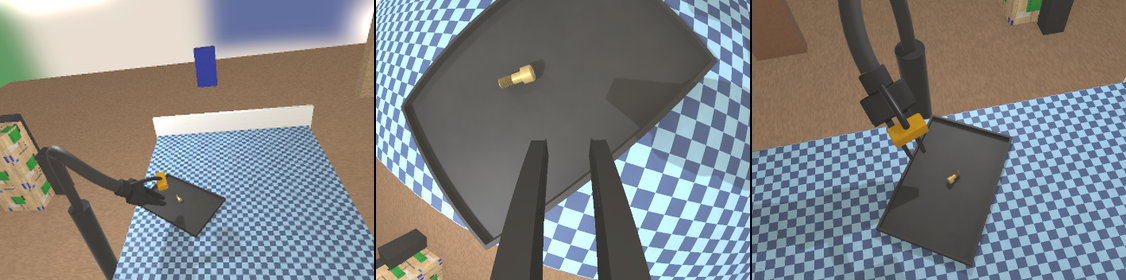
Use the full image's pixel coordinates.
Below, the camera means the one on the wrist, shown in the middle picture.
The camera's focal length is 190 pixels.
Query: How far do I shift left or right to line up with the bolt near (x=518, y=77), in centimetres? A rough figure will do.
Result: Left by 4 centimetres.
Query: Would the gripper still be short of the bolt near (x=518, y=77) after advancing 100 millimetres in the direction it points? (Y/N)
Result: N.
